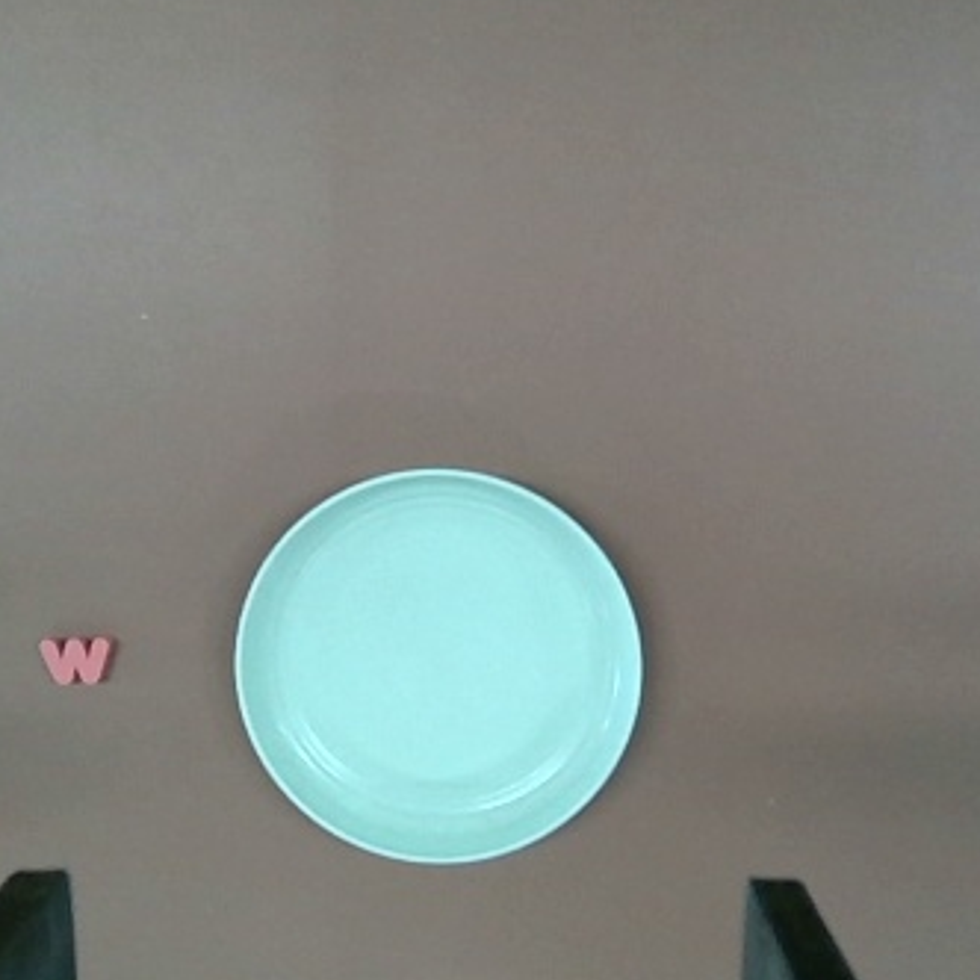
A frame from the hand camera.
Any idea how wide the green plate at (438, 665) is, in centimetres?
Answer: 20.0 cm
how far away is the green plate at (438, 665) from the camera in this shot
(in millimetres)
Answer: 574 mm
